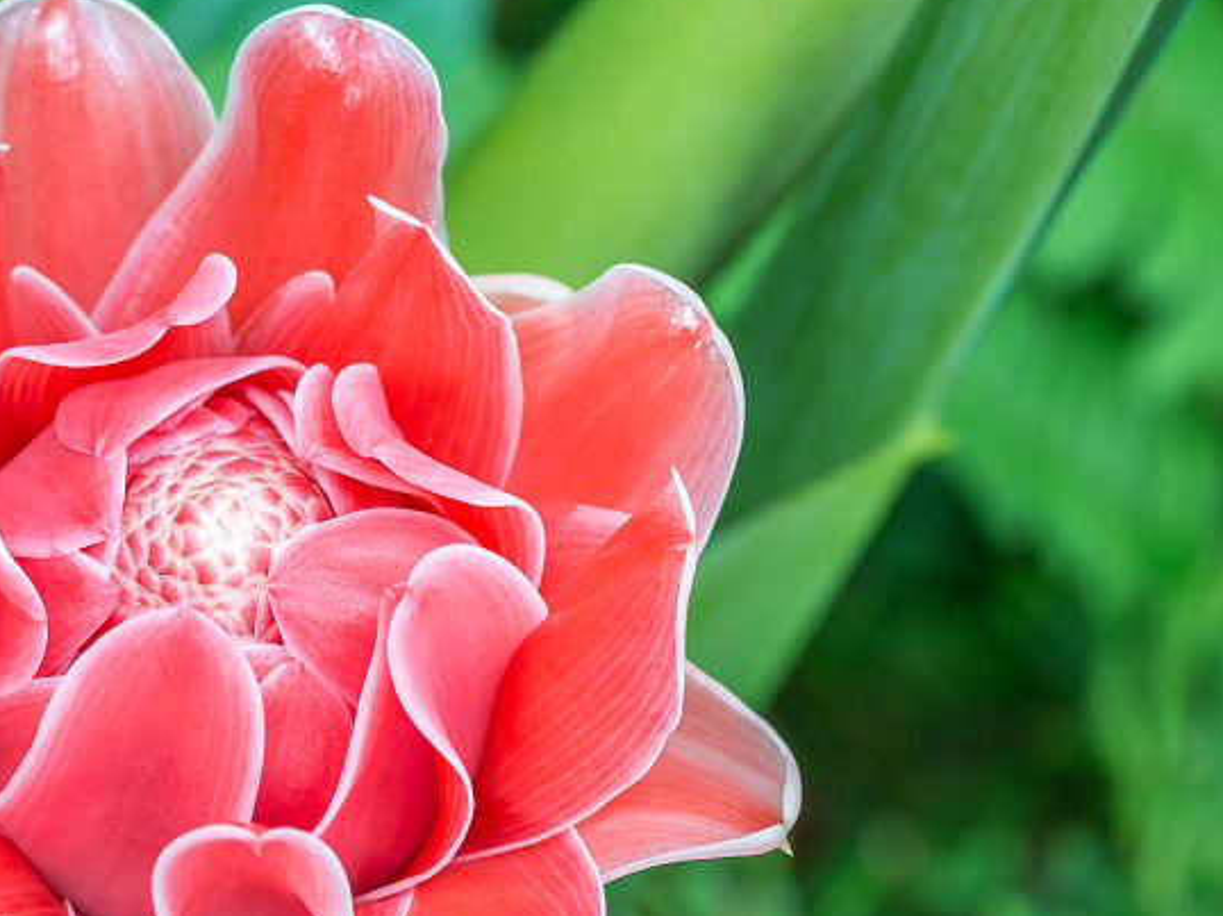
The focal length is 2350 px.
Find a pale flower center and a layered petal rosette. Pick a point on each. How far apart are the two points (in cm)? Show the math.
Pale flower center: pixel (212, 526), depth ≈ 28.1 cm
Layered petal rosette: pixel (194, 598), depth ≈ 27.8 cm
Offset in the image plane ≈ 0.9 cm
Depth offset = 28.1 - 27.8 = 0.3 cm
Total distance = √(offset in the image plane² + depth offset²) = √(0.9² + 0.3²) = 0.9 cm
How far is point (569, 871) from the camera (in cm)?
27.3
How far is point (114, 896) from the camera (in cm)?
27.5
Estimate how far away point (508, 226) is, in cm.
34.0
